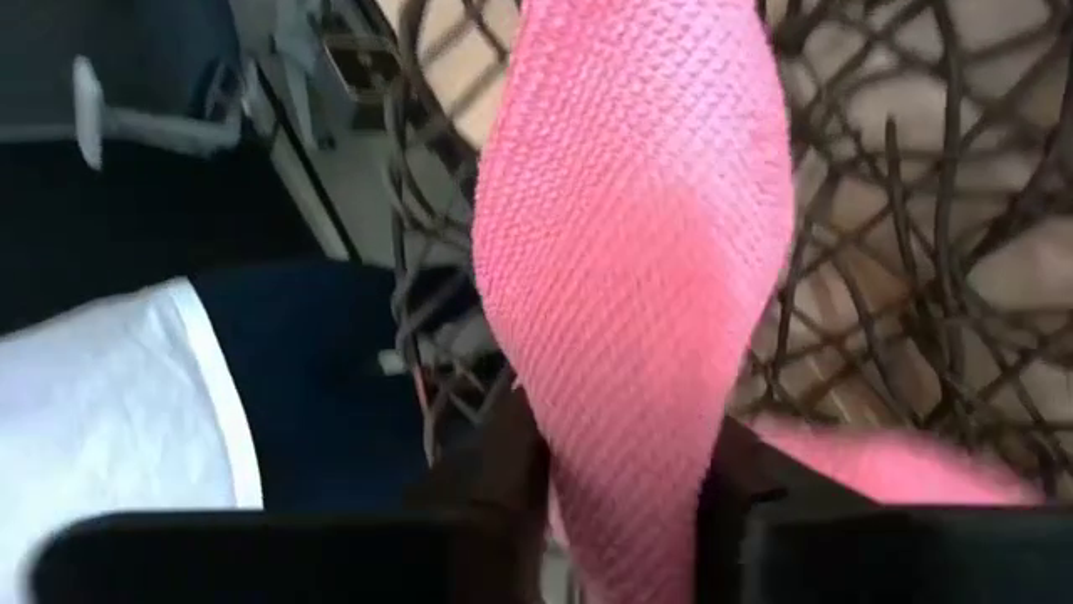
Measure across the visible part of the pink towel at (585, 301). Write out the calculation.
Real size ~ 4.2 cm
Edges: (483, 301), (765, 301)
Size in the image = 765 - 483 = 282 px
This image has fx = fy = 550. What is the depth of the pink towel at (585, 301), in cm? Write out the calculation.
Distance from the camera = focal length * real size / size in the image = 550 * 4.2 / 282 = 8.2 cm
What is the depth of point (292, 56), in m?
1.903
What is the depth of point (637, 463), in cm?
7.9
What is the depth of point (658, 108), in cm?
7.1
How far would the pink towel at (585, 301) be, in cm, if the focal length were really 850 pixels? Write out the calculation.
Distance from the camera = focal length * real size / size in the image = 850 * 4.2 / 282 = 12.7 cm
